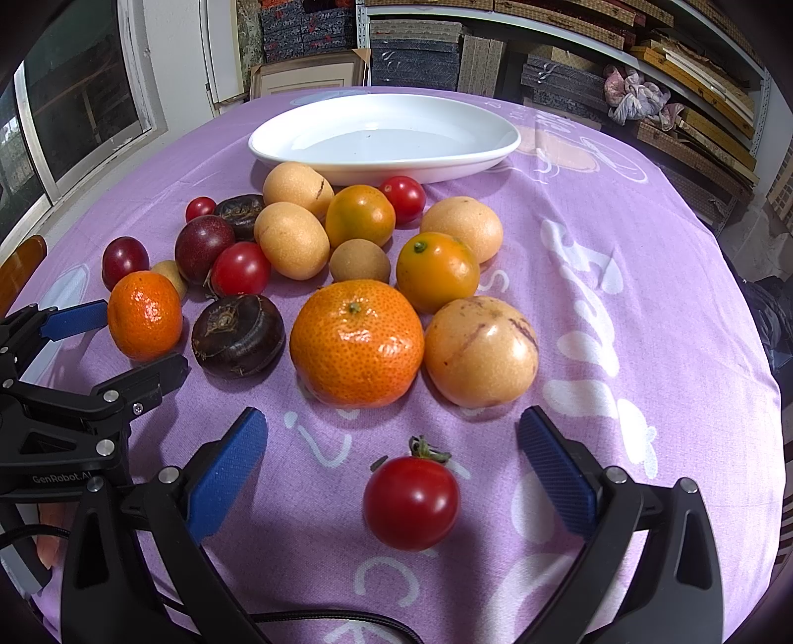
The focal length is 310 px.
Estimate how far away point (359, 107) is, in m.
0.314
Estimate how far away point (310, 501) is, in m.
0.097
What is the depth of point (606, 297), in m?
0.157
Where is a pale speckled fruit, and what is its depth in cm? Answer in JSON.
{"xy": [480, 349], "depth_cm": 9.9}
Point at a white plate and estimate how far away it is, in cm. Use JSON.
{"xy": [365, 137], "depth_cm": 27.6}
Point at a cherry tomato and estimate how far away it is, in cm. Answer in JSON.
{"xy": [406, 195], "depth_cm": 17.0}
